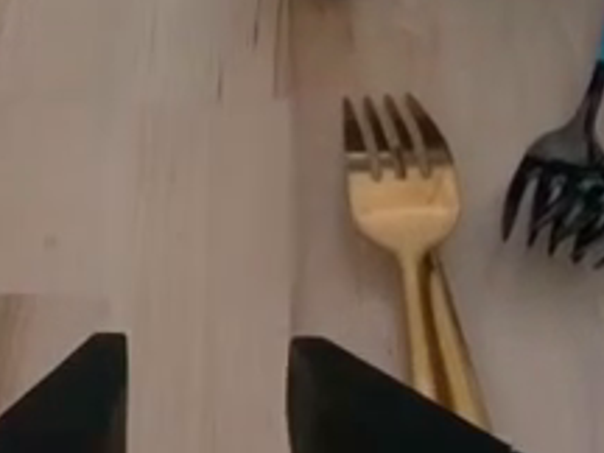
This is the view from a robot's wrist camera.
- Need depth of the surface at 141,415 from the camera. Measure in centimeters.
- approx. 21.8 centimetres
- For this image, is the surface at 253,362 less than 16 centimetres away from the camera?
- no
- Tell me which of the surface at 275,107 and the surface at 437,359 sits nearer to the lens.
- the surface at 437,359
